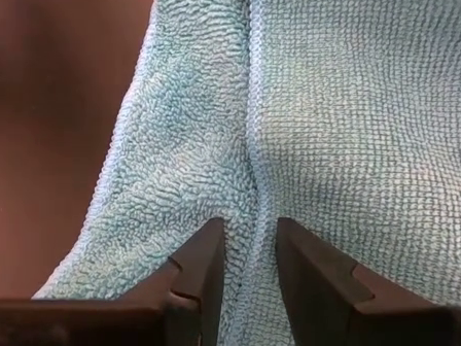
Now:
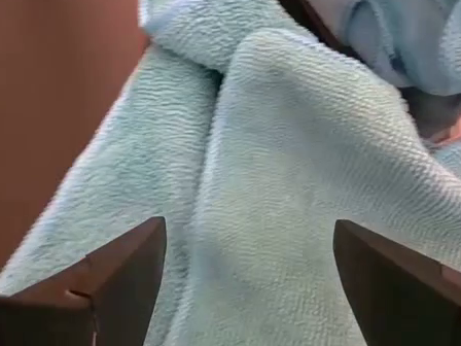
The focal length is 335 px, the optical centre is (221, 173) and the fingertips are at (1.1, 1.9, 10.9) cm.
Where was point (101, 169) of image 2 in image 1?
[149, 102]
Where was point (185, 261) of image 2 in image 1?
[251, 177]
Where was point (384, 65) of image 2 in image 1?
out of view
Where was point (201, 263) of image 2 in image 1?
[267, 174]
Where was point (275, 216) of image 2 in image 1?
[346, 103]
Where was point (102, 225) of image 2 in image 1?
[165, 159]
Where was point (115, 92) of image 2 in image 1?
[145, 22]
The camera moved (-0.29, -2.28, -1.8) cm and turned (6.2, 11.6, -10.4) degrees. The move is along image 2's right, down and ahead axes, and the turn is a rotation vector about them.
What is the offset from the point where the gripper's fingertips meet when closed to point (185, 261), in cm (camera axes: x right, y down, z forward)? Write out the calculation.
Same point in image 1: (251, 177)
Lens distortion: small
Corrected for the turn = (251, 177) rotated by (-6.2, -11.6, 10.4) degrees = (179, 213)
Shift in y = 213 - 261 = -48 px
Pixels from centre = 213 - 173 = 40 px
Depth = (focal length × move down - pixels from centre × move ahead) / shift = (335 × (-2.28) - 40 × (-1.8)) / (-48) = (-763.8 - (-72)) / (-48) = -691.8 / (-48) = 14.4 cm
Right of the camera = (x - centre x) × depth / focal length = (185 - 221) × 14.4 / 335 = -1.5 cm
Down from the camera = (y - centre y) × depth / focal length = (261 - 173) × 14.4 / 335 = 3.8 cm
From the fingertips = (right, down, depth) - fingertips = (-1.5, 3.8, 14.4) - (1.1, 1.9, 10.9) = (-2.6, 1.9, 3.5) cm
Between the fingers? no
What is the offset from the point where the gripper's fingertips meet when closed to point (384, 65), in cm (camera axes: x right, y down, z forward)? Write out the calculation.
Same point in image 1: out of view, so can't triangulate
Depth by eye ≈ 15.5 cm
Right of the camera = (x - centre x) × depth / focal length = (384 - 221) × 15.5 / 335 = 7.5 cm
Down from the camera = (y - centre y) × depth / focal length = (65 - 173) × 15.5 / 335 = -5.0 cm
From the fingertips = (right, down, depth) - fingertips = (7.5, -5.0, 15.5) - (1.1, 1.9, 10.9) = (6.4, -6.9, 4.6) cm
Between the fingers? no
